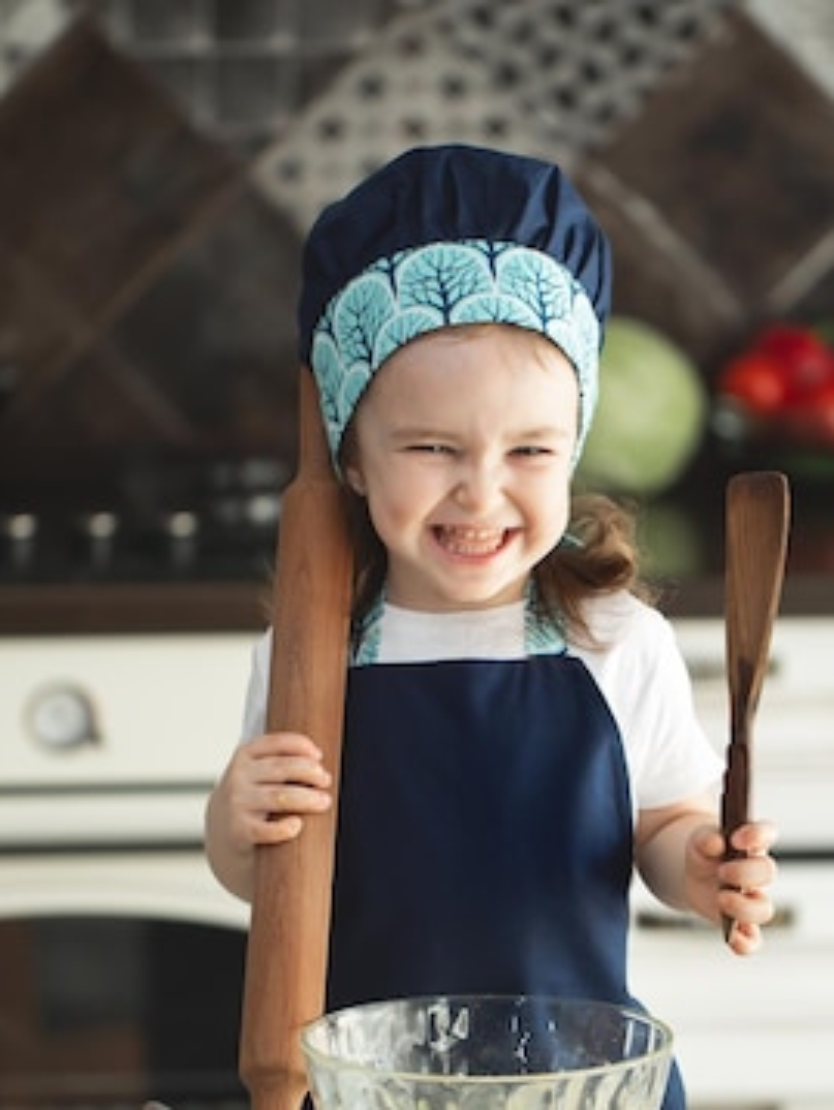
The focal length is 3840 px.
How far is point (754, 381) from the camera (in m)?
3.824
